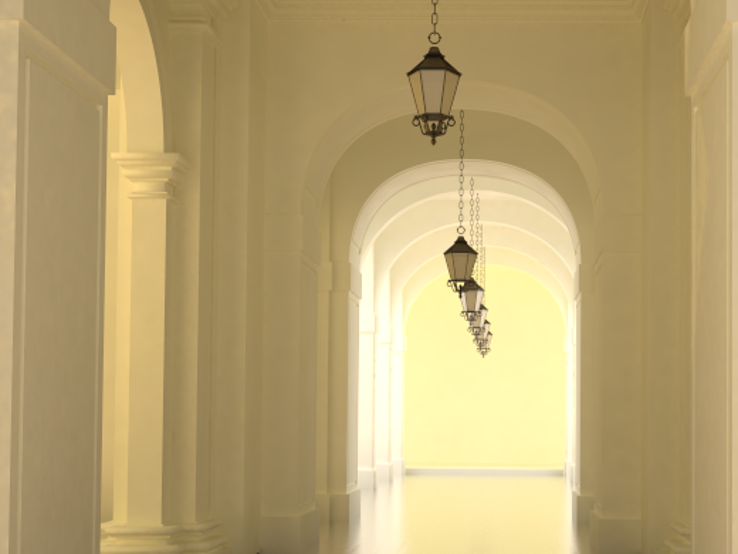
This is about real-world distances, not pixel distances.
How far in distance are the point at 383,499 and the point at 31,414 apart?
18.2m

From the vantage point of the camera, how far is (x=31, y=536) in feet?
21.7

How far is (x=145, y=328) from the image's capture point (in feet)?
42.4

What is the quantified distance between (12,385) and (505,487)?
75.9ft

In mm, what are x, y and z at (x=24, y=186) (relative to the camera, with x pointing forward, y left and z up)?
(6679, 1761, 452)

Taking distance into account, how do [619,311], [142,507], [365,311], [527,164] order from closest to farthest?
[142,507] → [619,311] → [527,164] → [365,311]

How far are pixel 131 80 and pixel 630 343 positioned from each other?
626cm

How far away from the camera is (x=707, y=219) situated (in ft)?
22.6

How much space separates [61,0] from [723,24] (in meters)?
3.56

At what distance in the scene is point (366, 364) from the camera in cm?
2837

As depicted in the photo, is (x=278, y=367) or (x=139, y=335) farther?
(x=278, y=367)

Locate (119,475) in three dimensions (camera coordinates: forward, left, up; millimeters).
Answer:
(13144, 2582, -2074)

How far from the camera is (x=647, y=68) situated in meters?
14.1

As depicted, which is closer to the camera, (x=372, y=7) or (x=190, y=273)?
(x=190, y=273)

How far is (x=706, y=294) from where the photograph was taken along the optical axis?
6879mm

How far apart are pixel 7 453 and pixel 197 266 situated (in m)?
7.00

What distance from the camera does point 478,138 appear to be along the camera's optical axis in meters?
19.5

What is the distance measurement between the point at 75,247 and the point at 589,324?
12.7 meters

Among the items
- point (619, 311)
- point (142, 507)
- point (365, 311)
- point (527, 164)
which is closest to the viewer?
point (142, 507)

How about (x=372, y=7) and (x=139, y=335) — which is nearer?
(x=139, y=335)

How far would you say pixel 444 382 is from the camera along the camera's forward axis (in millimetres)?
41210

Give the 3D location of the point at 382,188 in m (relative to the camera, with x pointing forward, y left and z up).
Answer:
(19.87, -0.23, 1.38)

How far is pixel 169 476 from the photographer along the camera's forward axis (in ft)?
42.7
